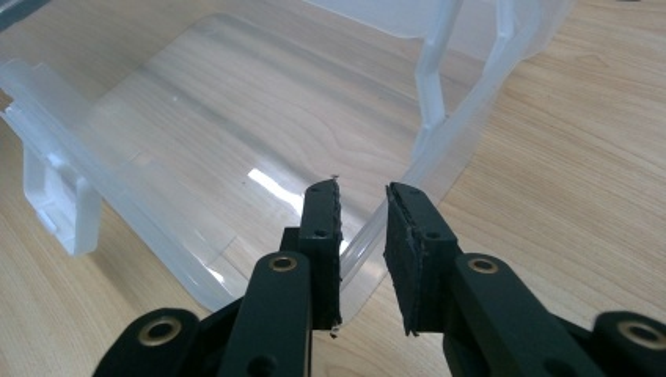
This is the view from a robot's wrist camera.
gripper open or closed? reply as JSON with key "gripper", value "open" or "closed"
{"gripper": "open"}
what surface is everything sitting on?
It's a light wood-grain surface, like a tabletop.
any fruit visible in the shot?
No, no fruit in view.
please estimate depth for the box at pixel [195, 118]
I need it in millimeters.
280 mm
